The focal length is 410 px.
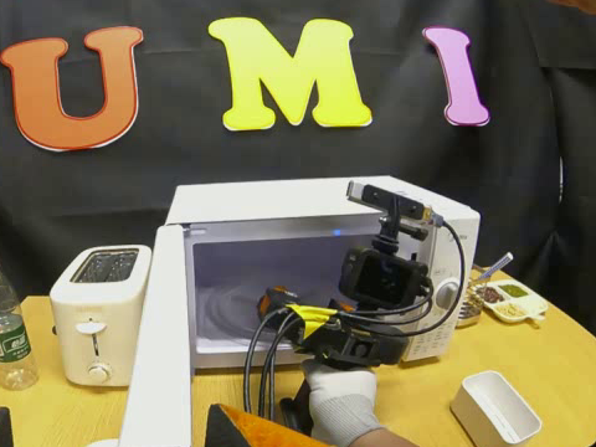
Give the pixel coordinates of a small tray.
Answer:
[508, 298]

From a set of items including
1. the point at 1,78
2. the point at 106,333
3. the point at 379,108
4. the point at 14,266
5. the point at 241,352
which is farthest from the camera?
the point at 379,108

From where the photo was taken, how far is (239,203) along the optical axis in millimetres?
546

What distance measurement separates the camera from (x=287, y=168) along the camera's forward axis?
35.00 inches

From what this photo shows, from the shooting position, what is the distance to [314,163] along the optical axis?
0.907 meters

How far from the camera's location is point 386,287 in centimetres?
37.0

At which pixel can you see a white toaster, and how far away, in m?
(98, 311), 0.416 m

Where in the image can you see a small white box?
(496, 416)

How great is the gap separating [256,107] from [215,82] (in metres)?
0.108

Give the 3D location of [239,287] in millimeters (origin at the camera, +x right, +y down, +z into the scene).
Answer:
(-104, 130, 706)

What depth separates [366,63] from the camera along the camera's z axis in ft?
3.000

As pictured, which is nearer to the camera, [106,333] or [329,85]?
[106,333]

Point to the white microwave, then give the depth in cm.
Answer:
(320, 219), 47.8 cm

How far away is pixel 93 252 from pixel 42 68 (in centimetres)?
49.2

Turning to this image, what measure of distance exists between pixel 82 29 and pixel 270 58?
424 millimetres

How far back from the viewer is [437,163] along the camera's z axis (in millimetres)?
993

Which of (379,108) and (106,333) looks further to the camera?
(379,108)

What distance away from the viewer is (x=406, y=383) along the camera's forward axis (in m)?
0.525

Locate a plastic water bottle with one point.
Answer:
[3, 335]

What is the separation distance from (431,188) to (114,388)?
0.882 metres

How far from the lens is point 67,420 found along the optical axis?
0.372 meters

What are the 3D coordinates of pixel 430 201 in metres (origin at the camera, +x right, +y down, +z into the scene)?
(0.199, -0.036, 0.563)
